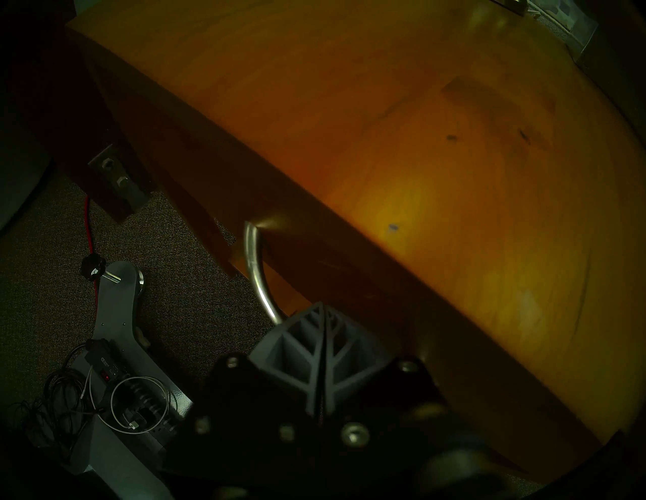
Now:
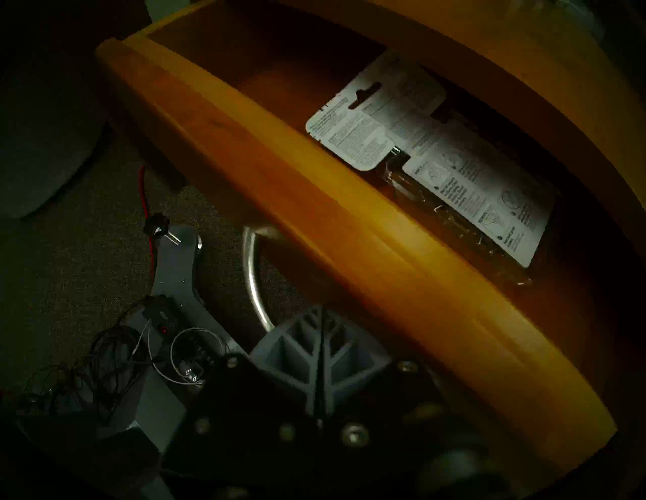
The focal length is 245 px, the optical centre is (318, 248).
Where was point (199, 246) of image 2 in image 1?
[141, 283]
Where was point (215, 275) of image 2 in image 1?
[160, 313]
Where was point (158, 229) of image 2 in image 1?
[94, 271]
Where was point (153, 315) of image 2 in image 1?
[95, 361]
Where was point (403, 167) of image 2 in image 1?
moved
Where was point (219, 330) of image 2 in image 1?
[161, 376]
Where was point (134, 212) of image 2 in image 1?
[79, 243]
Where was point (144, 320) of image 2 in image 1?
[87, 365]
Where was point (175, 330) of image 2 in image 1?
[116, 378]
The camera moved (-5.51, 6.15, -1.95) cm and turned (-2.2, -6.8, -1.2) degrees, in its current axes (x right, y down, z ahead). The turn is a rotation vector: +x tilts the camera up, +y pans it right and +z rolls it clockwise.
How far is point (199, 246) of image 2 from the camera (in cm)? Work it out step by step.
Match in image 1: (141, 283)
Lens distortion: too large to triangulate
Depth: about 62.1 cm
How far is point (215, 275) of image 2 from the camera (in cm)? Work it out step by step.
Match in image 1: (160, 313)
Lens distortion: too large to triangulate
Depth: about 66.3 cm
